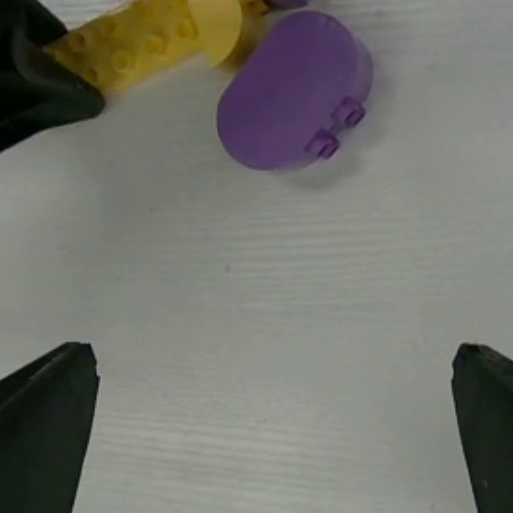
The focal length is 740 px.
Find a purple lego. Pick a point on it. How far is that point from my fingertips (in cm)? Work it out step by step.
Where the fingertips would meet: pixel (270, 359), depth ~ 14.9 cm
Purple lego: pixel (287, 110), depth ~ 27.0 cm
Ahead = object depth - fingertip depth = 27.0 - 14.9 = 12.1 cm
Right of the fingertips ~ 0.6 cm
Down from the fingertips ~ -7.5 cm
Total distance = sqrt(ahead**2 + right**2 + down**2) = sqrt(12.1**2 + 0.6**2 + (-7.5)**2) = 14.2 cm
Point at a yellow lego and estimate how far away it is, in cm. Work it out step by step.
Position in the image: (131, 45)
Edge pixels: (112, 14), (144, 79)
Span in the image = sqrt((144 - 112)**2 + (79 - 14)**2) = 72 px
Actual span ~ 2.9 cm
Distance from the camera = focal length * actual span / span in the image = 740 * 2.9 / 72 = 29.8 cm
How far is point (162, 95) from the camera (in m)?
0.32
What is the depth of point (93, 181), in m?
0.33
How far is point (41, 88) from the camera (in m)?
0.28
